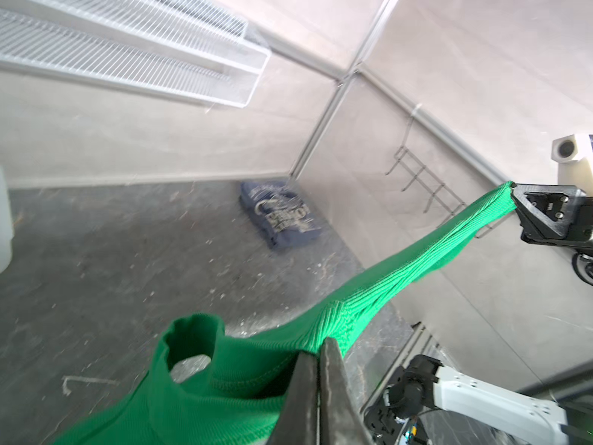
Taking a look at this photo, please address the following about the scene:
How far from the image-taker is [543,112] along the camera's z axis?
1.821 feet

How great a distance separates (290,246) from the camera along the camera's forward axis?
31.00 inches

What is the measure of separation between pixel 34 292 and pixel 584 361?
1148 mm

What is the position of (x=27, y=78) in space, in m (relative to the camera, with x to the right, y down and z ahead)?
(-0.451, -0.228, 0.463)

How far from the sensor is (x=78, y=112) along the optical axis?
535mm

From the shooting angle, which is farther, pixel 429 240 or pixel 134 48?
pixel 134 48

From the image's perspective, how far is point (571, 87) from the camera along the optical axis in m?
0.516

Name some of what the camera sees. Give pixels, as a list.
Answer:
- ribbed green cloth (409,266)

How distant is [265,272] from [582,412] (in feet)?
2.078

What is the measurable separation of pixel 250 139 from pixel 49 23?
1.570 ft

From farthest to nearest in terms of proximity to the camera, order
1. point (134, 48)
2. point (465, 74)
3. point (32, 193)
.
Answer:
point (465, 74)
point (32, 193)
point (134, 48)

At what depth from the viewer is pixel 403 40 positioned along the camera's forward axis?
74.6 centimetres

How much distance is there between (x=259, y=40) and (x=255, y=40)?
0.065ft

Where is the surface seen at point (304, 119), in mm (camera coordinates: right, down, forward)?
(32, -351, 912)

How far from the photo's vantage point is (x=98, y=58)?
441mm

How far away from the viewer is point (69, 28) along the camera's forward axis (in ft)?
1.445

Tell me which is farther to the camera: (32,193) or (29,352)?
(32,193)

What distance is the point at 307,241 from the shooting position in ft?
2.723
